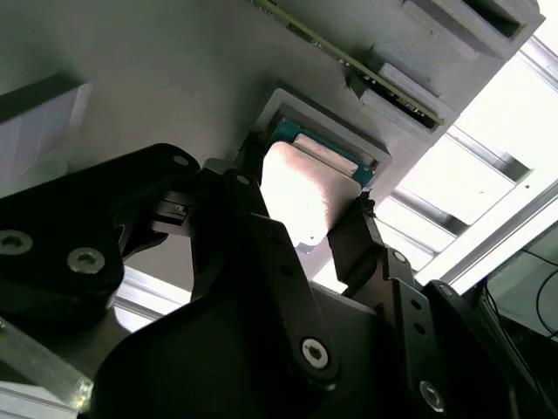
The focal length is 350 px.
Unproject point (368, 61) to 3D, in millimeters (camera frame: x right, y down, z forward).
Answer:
(36, -57, 135)

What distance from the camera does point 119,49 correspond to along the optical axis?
0.137 metres

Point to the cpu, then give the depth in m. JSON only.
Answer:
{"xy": [309, 196], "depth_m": 0.143}

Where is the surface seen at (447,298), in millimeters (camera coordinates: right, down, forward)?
(52, 28, 105)

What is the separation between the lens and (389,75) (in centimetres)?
11.9

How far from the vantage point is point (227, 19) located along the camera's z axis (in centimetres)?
13.1

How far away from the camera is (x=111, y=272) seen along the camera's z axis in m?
0.065

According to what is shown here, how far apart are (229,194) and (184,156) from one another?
0.023 m

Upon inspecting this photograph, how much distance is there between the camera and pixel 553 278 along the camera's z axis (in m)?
1.141

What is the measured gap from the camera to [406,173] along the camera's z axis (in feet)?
0.539

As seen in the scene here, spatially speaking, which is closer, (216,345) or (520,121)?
(216,345)

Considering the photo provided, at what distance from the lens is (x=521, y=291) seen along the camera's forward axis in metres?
1.181

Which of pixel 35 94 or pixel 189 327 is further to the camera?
pixel 35 94

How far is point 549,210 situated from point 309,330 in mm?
181

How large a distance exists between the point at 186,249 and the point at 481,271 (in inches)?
6.85

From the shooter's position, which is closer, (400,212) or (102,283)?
(102,283)

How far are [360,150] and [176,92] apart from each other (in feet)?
0.268

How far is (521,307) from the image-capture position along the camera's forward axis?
1.229 meters
